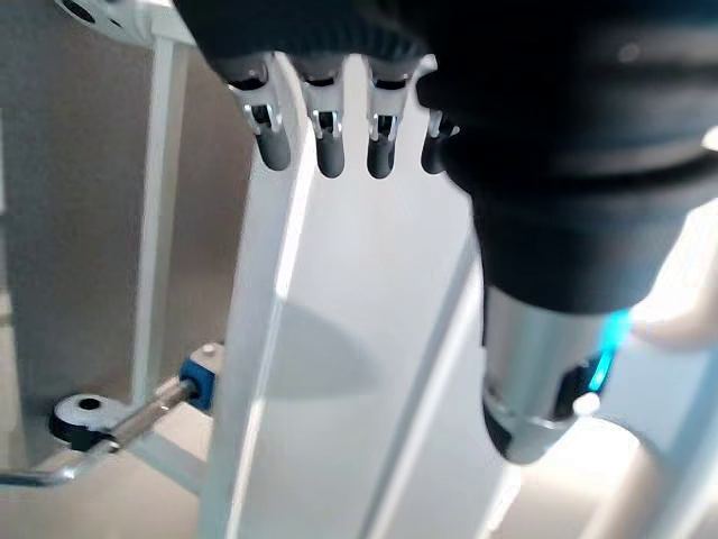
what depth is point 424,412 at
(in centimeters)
around 24.6 cm
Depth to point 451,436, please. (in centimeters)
around 24.4 cm
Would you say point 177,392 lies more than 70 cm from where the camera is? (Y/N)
N
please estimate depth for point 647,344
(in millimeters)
around 202 mm
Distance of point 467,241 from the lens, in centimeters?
around 21.8 cm
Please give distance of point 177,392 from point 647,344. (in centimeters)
around 39.4 cm
